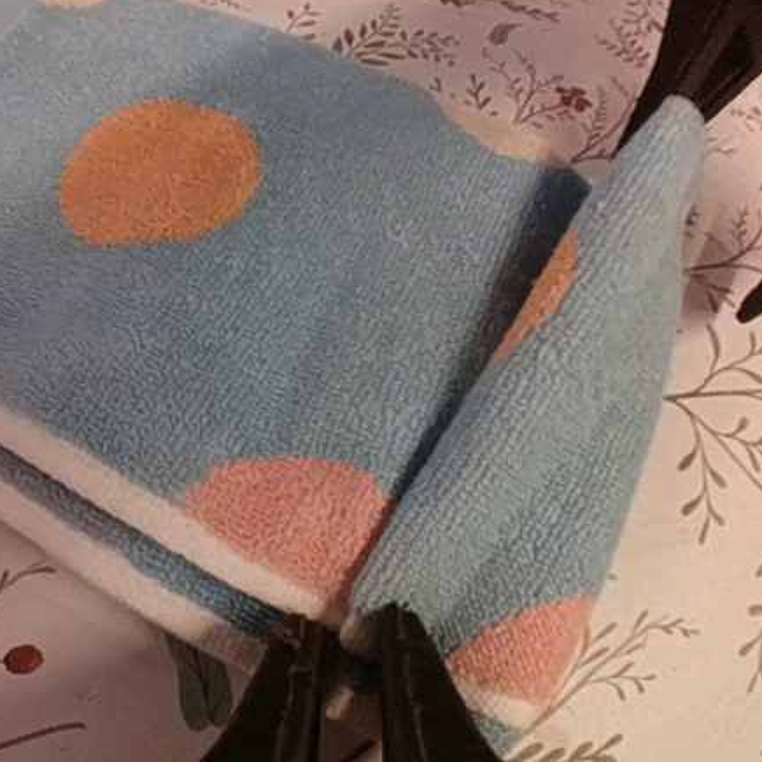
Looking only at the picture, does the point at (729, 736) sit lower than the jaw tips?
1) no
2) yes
2
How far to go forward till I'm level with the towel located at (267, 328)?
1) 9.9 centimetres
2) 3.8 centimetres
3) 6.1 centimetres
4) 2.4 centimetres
2
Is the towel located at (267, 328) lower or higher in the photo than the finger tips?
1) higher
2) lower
1
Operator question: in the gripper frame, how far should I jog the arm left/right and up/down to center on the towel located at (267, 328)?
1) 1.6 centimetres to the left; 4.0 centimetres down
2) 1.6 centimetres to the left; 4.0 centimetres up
2
